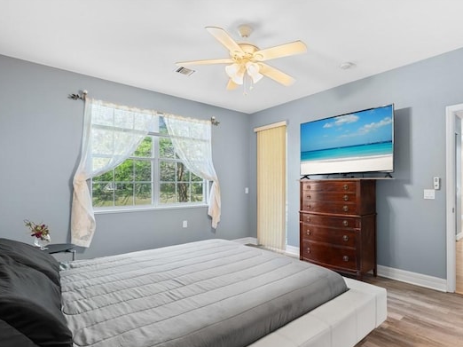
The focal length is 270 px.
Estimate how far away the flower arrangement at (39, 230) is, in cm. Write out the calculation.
Endpoints: (24, 220), (50, 240)
Physical size ~ 34.1 cm
Apparent size = sqrt((50 - 24)**2 + (240 - 220)**2) = 33 px
Depth = focal length * physical size / apparent size = 270 * 34.1 / 33 = 279.0 cm
